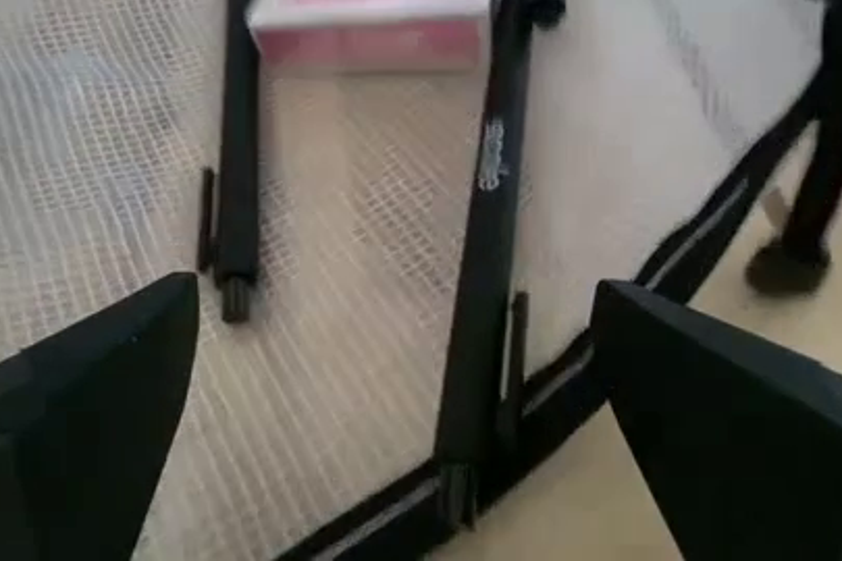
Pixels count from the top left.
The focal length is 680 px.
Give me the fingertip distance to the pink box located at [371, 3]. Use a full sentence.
The separation between the fingertips and the pink box measures 10.4 cm.

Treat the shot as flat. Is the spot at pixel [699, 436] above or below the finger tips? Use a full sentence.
In the shot, the spot at pixel [699, 436] is below the finger tips.

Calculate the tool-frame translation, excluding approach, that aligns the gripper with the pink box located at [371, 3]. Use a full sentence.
The sideways and vertical offset from the gripper's axis to the pink box located at [371, 3] is 0.2 cm left and 4.1 cm up.

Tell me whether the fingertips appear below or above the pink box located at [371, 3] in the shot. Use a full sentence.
The fingertips appear below the pink box located at [371, 3] in the shot.

